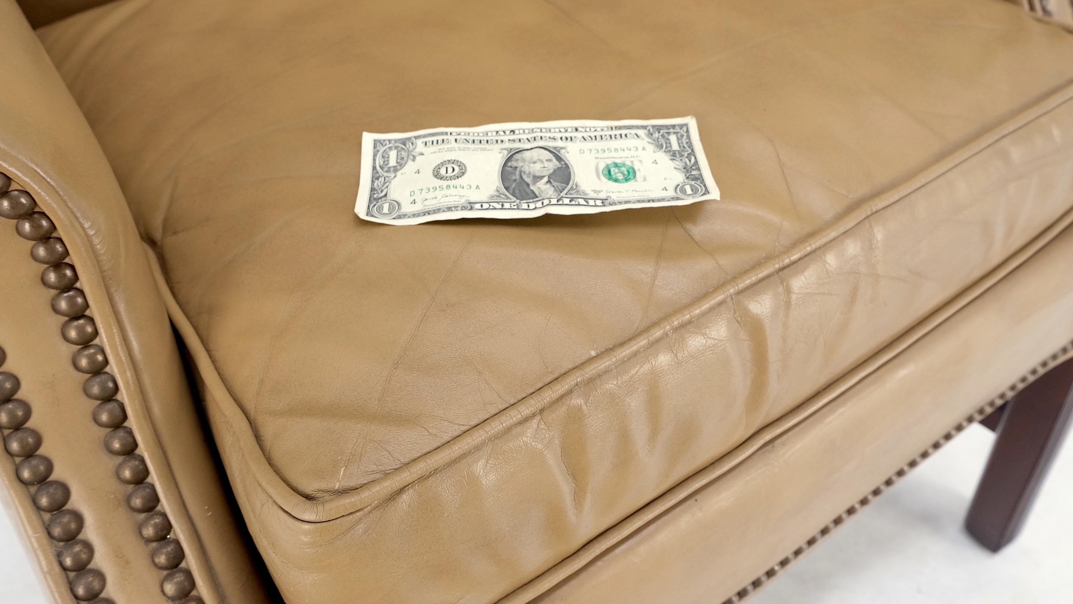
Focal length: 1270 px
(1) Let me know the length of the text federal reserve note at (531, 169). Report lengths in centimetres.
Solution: Maybe 15.1 centimeters.
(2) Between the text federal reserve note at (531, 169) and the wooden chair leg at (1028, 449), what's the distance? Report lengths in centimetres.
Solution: Estimated: 41.3 centimeters.
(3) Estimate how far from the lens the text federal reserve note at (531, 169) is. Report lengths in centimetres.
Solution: I'd say 55.2 centimeters.
